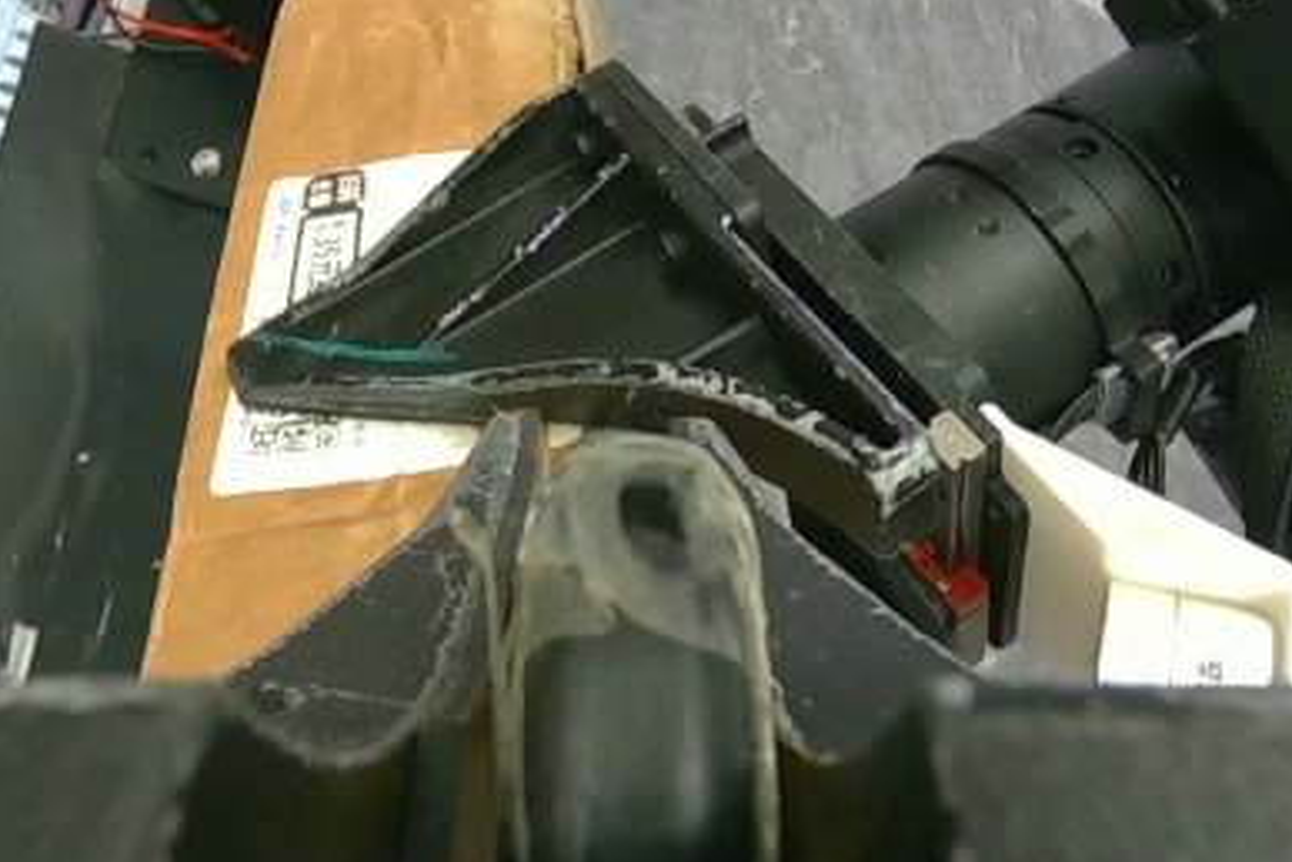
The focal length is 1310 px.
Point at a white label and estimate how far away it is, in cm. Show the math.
Location: (1160, 636)
Edge pixels: (1103, 632), (1273, 640)
Span in pixels = √((1273 − 1103)² + (640 − 632)²) = 170 px
Physical span ≈ 2.3 cm
Depth = focal length × physical span / span in pixels = 1310 × 2.3 / 170 = 17.7 cm
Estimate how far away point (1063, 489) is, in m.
0.186
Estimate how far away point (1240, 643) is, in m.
0.177
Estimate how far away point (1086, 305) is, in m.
0.228
